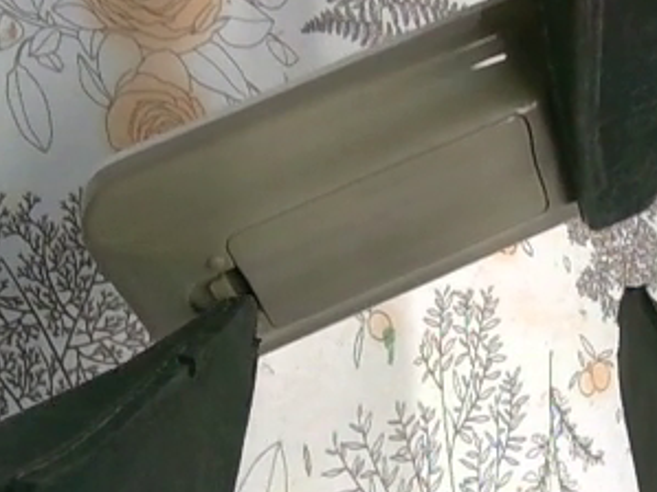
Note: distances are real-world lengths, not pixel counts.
Can you estimate how far the spot at pixel (462, 117) is from the spot at pixel (526, 352)?
About 0.151 m apart.
Can you estimate how far the spot at pixel (313, 218) is from the spot at pixel (146, 488)?
About 0.061 m apart.
Can you estimate how far the spot at pixel (559, 433) is from the spot at pixel (269, 216)?
About 0.171 m apart.
Distance from camera to the spot at pixel (526, 352): does it exceed 0.6 m? (Y/N)
N.
From the camera's point of view, how much farther is the spot at pixel (559, 433) than the spot at pixel (462, 117)?
Depth difference is 0.136 m.
Which sits further from the lens, the spot at pixel (258, 473) or the spot at pixel (313, 218)?
The more distant is the spot at pixel (258, 473).
Determine whether the spot at pixel (146, 488) is located at a distance greater than 0.06 m from the camera. (Y/N)
Y.
From where this photo was taken, how far away is the spot at pixel (269, 216)?
Close to 0.147 m.
